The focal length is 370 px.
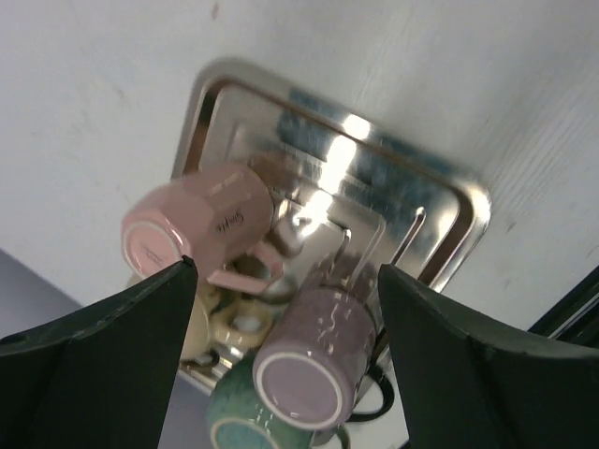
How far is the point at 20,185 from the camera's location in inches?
17.33

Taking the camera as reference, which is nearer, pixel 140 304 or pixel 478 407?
pixel 478 407

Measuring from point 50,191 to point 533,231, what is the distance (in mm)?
492

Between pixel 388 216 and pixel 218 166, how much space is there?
0.497 ft

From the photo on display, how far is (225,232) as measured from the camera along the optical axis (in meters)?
0.271

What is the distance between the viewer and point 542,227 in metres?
0.265

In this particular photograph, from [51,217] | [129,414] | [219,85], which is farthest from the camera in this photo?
[51,217]

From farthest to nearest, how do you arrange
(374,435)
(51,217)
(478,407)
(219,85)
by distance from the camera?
(51,217)
(374,435)
(219,85)
(478,407)

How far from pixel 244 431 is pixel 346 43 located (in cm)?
32.8

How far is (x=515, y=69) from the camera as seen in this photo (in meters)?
0.239

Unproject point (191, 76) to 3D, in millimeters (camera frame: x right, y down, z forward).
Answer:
(-92, -133, 318)

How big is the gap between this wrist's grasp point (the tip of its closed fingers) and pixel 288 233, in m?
0.188

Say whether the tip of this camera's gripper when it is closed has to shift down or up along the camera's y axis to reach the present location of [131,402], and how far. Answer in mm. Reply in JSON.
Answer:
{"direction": "down", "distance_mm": 28}

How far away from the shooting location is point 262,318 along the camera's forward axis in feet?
1.160

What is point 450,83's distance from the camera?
10.02 inches

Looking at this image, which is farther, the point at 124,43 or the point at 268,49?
the point at 124,43

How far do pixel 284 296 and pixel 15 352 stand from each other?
12.02 inches

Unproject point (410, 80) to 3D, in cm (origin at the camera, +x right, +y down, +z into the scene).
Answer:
(8.1, -10.6, 26.2)

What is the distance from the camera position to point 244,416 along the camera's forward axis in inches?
12.45

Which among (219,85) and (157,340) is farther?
(219,85)

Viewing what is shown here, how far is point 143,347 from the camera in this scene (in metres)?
0.101

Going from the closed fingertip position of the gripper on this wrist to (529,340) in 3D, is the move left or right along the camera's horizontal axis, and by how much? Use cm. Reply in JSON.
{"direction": "right", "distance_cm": 5.2}

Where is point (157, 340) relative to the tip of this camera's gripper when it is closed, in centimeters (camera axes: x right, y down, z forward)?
(-3.7, 1.7, -3.9)

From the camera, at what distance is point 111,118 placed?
1.186 feet

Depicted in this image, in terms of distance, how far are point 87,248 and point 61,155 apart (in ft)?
0.362

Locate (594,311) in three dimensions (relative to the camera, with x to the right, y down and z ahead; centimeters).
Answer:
(22.3, 6.2, 27.3)

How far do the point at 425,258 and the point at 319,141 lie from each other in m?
0.129
